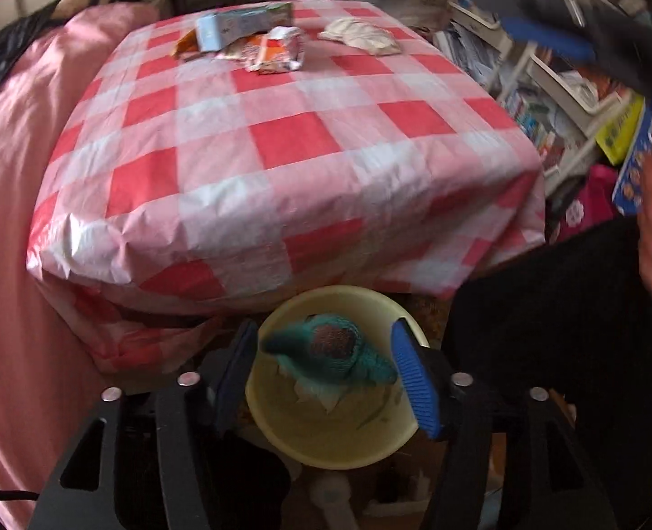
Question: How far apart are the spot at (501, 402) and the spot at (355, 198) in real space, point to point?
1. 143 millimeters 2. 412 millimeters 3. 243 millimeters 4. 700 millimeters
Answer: 1

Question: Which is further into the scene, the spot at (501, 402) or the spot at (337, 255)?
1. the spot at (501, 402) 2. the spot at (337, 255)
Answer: 2

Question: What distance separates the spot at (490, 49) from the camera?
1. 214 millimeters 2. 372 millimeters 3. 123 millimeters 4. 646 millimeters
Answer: 4

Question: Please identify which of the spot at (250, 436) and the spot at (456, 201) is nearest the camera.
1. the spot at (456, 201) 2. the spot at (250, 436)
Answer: 1

